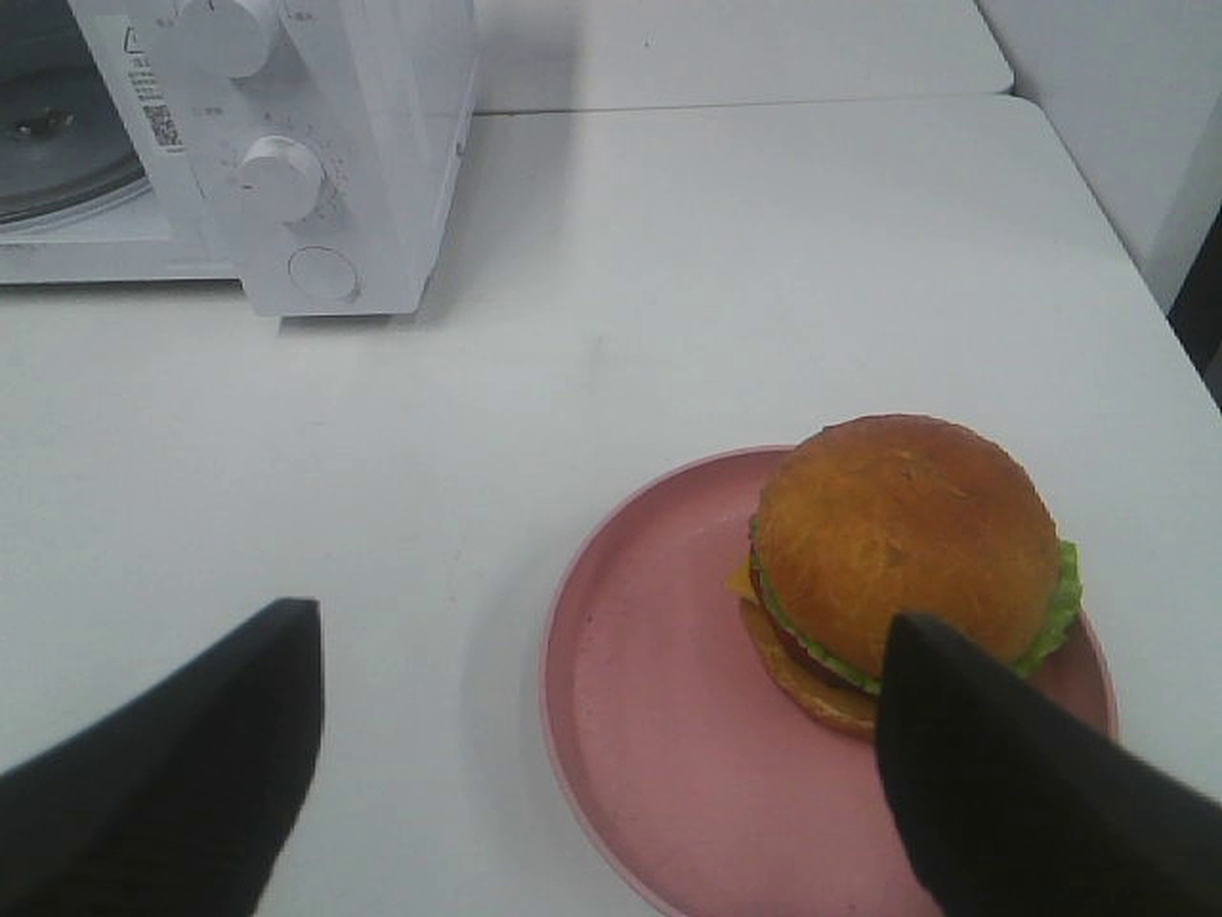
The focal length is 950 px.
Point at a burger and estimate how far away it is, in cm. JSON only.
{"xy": [892, 514], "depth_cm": 30.3}
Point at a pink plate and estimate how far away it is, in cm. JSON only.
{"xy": [732, 807], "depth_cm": 33.5}
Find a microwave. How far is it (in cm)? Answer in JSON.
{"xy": [270, 144], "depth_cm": 44.4}
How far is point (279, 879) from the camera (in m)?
0.335
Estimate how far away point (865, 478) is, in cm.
31.3
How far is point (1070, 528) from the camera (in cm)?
41.1
